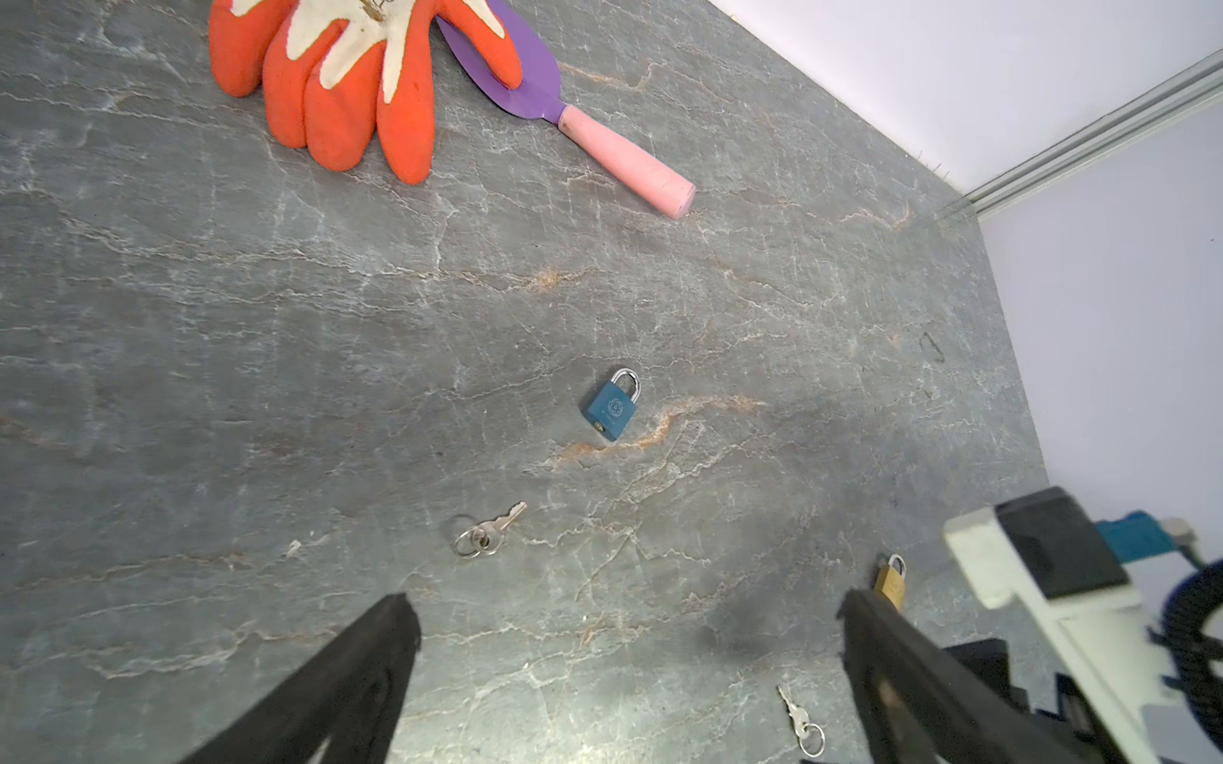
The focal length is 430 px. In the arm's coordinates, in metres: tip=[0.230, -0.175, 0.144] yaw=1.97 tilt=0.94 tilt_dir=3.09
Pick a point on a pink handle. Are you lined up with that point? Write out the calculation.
Pink handle: at (647, 176)
Spot straight below the gripper: (471, 583)
Gap right in the picture ≈ 0.082 m
Gap up in the picture ≈ 0.233 m
Picture right, in the arm's axes = (cos(yaw), sin(yaw)) = (cos(1.97), sin(1.97)) = (-0.389, 0.921)
Picture up, in the arm's axes = (-sin(yaw), cos(yaw)) = (-0.921, -0.389)
Move = gap right × picture right + gap up × picture up = 0.082 × (-0.389, 0.921) + 0.233 × (-0.921, -0.389) = (-0.246, -0.015) m
Target = tip + move = (0.230, -0.175) + (-0.246, -0.015) = (-0.016, -0.190) m
Length of the move = √((-0.246)² + (-0.015)²) = 0.246 m
Lined up (within 0.02 m)? 0.246 ≥ 0.02, so no
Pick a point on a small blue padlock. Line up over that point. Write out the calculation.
Small blue padlock: at (609, 412)
Spot straight below the gripper: (471, 583)
Gap right in the picture ≈ 0.067 m
Gap up in the picture ≈ 0.084 m
Picture right, in the arm's axes = (cos(yaw), sin(yaw)) = (cos(1.97), sin(1.97)) = (-0.389, 0.921)
Picture up, in the arm's axes = (-sin(yaw), cos(yaw)) = (-0.921, -0.389)
Move = gap right × picture right + gap up × picture up = 0.067 × (-0.389, 0.921) + 0.084 × (-0.921, -0.389) = (-0.103, 0.029) m
Target = tip + move = (0.230, -0.175) + (-0.103, 0.029) = (0.127, -0.146) m
Length of the move = √((-0.103)² + 0.029²) = 0.107 m
Lined up to begin with (within 0.02 m)? 0.107 ≥ 0.02, so no
